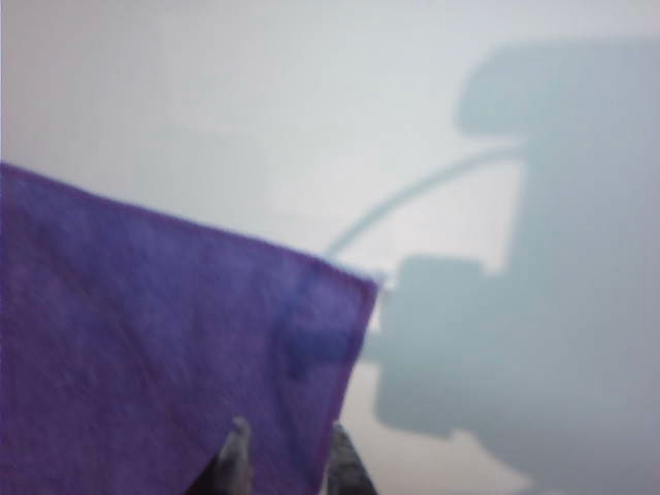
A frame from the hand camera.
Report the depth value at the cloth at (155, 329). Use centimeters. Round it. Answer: 19cm
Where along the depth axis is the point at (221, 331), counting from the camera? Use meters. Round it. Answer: 0.19m
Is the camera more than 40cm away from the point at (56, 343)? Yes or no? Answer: No
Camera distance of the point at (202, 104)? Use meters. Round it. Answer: 0.20m
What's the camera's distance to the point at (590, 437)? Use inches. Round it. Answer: 6in
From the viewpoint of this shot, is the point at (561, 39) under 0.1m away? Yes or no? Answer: No
